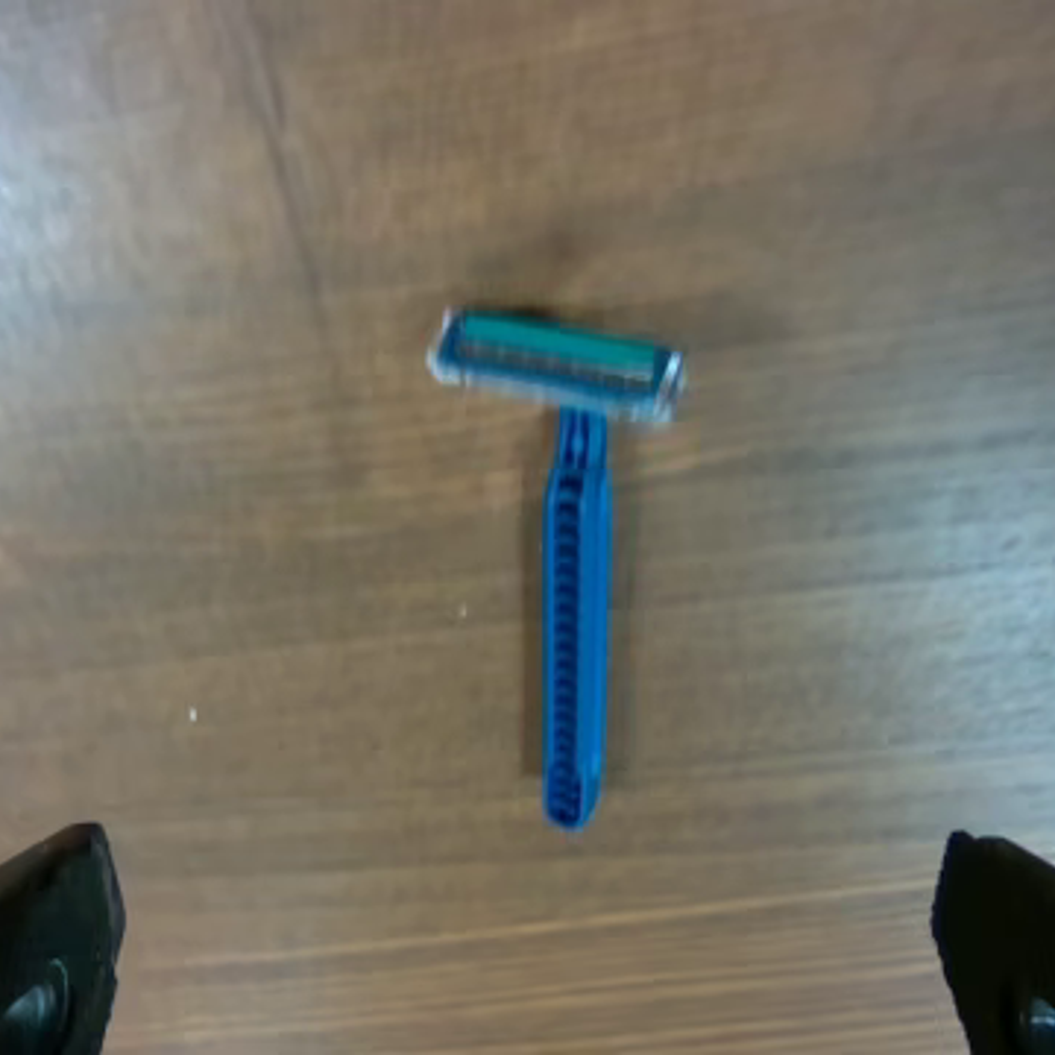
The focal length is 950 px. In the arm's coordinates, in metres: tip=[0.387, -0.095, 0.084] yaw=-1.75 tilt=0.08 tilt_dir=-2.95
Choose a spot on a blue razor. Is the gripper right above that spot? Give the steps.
Blue razor: at (608, 379)
Going straight down, the gripper lands at: (539, 482)
Error right in the image ≈ 0.011 m
Error up in the image ≈ 0.022 m
Image right, in the arm's axes = (cos(yaw), sin(yaw)) = (cos(-1.75), sin(-1.75)) = (-0.178, -0.984)
Image up, in the arm's axes = (-sin(yaw), cos(yaw)) = (0.984, -0.178)
Move = error right × image right + error up × image up = 0.011 × (-0.178, -0.984) + 0.022 × (0.984, -0.178) = (0.020, -0.015) m
Goal = tip + move = (0.387, -0.095) + (0.020, -0.015) = (0.407, -0.110) m
Distance to move = √(0.020² + (-0.015)²) = 0.025 m
Lined up (within 0.02 m)? 0.025 ≥ 0.02, so no
